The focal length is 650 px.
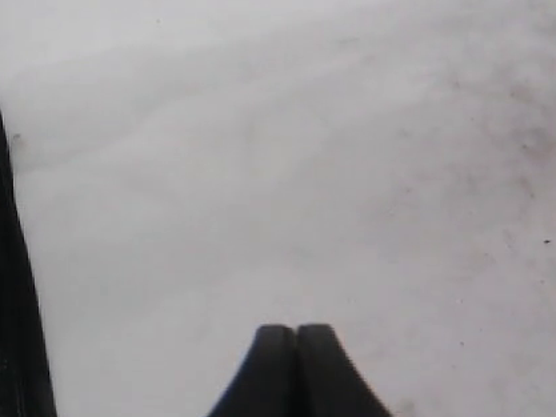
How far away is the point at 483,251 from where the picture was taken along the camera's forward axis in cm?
27.5

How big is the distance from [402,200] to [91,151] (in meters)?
0.18

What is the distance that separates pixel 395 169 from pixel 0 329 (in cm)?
19.8

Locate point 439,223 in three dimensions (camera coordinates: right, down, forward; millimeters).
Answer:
(72, 7, 289)

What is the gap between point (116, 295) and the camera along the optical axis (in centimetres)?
30.6

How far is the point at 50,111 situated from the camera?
16.08 inches

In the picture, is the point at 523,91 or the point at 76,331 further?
the point at 523,91

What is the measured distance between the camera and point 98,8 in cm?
47.5

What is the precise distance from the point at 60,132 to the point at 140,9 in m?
0.12

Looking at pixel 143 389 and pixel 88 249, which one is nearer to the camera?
pixel 143 389

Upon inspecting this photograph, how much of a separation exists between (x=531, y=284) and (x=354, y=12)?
215 millimetres

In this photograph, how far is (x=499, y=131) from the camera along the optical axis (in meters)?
0.31

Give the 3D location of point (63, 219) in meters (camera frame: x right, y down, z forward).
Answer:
(-0.112, 0.005, 0.345)

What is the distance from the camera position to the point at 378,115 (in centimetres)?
34.0

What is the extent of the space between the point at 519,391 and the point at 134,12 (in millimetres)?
356

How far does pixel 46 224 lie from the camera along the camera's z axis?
0.34 m

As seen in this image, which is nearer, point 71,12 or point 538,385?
point 538,385

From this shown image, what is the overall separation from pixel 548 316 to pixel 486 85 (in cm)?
13.5

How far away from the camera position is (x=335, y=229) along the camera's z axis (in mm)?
300

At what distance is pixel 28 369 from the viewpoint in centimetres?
29.0

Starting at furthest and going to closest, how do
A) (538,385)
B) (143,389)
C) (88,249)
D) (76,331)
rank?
(88,249) > (76,331) > (143,389) > (538,385)

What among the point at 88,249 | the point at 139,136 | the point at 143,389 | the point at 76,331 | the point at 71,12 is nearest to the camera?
the point at 143,389

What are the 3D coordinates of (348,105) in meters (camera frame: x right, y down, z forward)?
(0.038, -0.055, 0.350)
